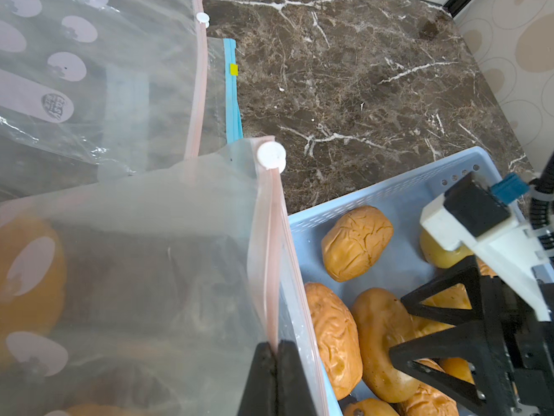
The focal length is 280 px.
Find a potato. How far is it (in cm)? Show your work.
Location: (357, 239)
Endpoints: (327, 271), (383, 214)
Span in pixels = sqrt((383 - 327)^2 + (271 - 214)^2) = 80 px
Actual span: about 8.3 cm
Depth = focal length * actual span / span in pixels = 280 * 8.3 / 80 = 29.1 cm
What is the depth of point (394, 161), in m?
0.42
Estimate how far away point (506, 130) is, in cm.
58.5
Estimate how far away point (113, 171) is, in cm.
23.2
